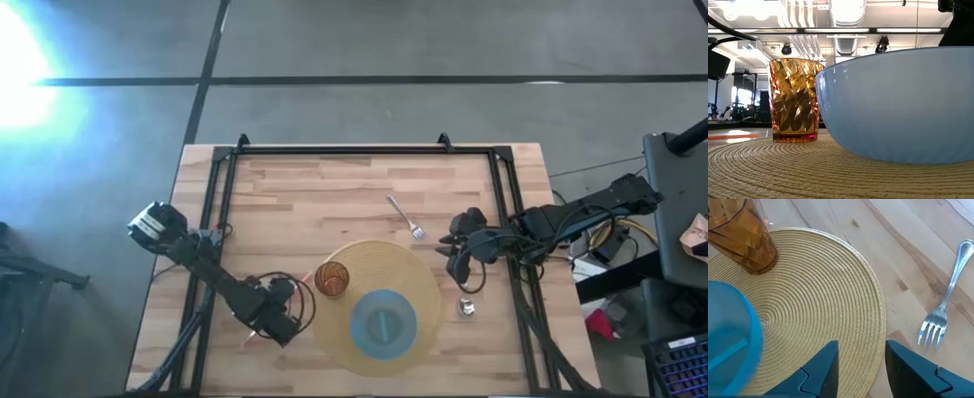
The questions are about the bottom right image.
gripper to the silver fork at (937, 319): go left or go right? Right
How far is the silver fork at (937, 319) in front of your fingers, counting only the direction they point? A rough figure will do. 16 cm
